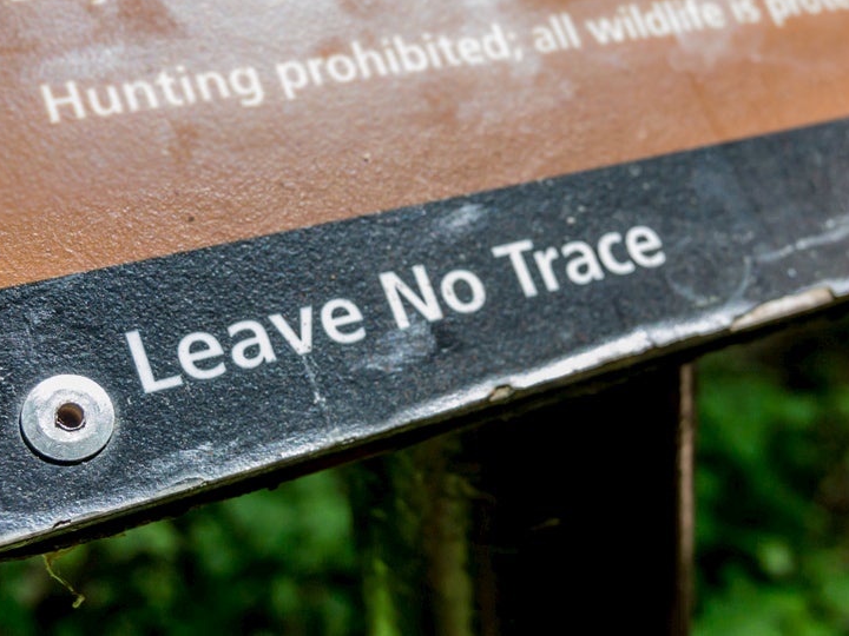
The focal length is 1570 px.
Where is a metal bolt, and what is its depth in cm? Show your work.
Position in the image: (67, 418)
Edges: (20, 423), (116, 413)
Size in pixels = √((116 − 20)² + (423 − 413)²) = 97 px
Physical size ≈ 1.5 cm
Distance from the camera = focal length × physical size ÷ size in pixels = 1570 × 1.5 ÷ 97 = 24.3 cm
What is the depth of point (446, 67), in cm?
29.4
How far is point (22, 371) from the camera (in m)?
0.25
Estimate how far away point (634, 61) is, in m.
0.31
